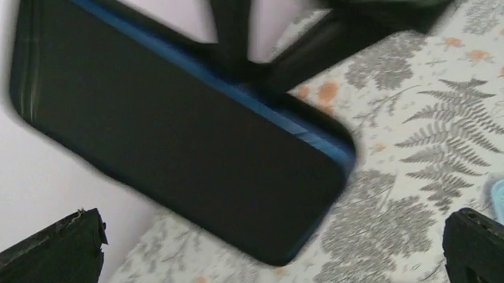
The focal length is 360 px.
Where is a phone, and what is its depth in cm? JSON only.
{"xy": [241, 158], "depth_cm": 14.5}
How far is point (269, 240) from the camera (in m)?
0.160
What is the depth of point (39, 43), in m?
0.145
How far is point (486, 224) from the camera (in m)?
0.077
